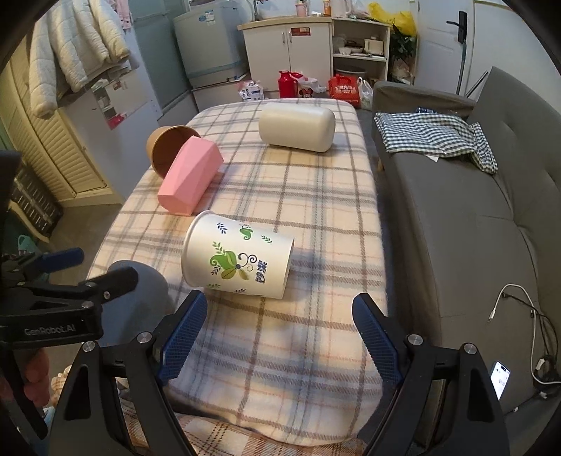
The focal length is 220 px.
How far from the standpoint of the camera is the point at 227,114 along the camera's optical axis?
1.449 feet

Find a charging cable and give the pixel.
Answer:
(519, 299)

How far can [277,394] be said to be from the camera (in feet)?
0.463

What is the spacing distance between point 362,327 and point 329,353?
0.079m

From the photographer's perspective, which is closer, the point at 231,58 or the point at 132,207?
the point at 132,207

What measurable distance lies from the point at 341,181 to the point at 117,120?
1.381 metres

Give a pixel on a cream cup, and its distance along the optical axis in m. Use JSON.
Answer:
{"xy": [298, 128], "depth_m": 0.273}

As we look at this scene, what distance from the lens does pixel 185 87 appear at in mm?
1504

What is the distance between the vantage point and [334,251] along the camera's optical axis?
0.213 meters

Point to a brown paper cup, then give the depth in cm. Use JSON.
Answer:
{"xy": [168, 147], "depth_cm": 27.9}

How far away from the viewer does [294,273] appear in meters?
0.205

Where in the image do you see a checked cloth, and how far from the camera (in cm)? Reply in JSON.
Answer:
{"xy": [438, 135], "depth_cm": 59.4}

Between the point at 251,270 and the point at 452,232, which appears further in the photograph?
the point at 452,232

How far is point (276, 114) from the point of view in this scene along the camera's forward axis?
0.898ft

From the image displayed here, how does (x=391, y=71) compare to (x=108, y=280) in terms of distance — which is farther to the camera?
(x=391, y=71)

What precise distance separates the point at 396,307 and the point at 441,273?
20.8 cm

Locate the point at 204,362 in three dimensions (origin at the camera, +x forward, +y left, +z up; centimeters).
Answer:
(16.2, 6.8, -11.4)

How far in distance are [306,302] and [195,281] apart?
0.324 feet

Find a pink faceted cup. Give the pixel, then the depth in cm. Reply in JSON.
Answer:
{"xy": [189, 175], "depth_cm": 24.0}

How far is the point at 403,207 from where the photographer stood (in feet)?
1.802

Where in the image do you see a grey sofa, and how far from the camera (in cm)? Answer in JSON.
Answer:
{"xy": [466, 217], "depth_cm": 43.9}

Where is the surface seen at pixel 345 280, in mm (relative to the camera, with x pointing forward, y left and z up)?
(194, -60, -42)

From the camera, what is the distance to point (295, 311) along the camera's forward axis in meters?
0.183
